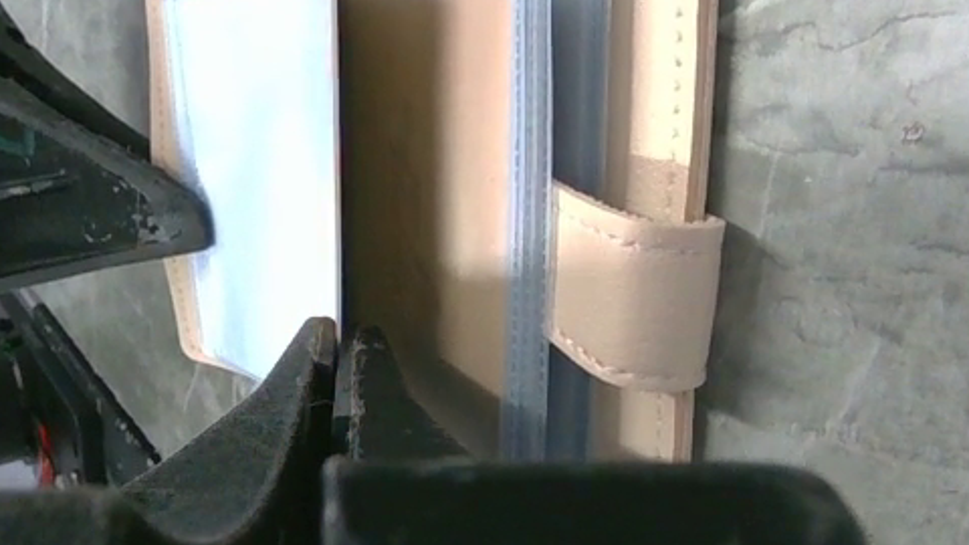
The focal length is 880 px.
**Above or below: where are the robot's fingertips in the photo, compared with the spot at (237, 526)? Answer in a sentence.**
In the photo, the robot's fingertips are above the spot at (237, 526).

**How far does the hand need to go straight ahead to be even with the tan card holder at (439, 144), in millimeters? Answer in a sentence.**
The approach-axis offset between the TCP and the tan card holder at (439, 144) is 18 mm.

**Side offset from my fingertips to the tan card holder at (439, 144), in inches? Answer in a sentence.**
The left/right displacement of the tan card holder at (439, 144) relative to the tool tip is 0.6 in right.

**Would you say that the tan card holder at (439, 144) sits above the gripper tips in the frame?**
Yes.

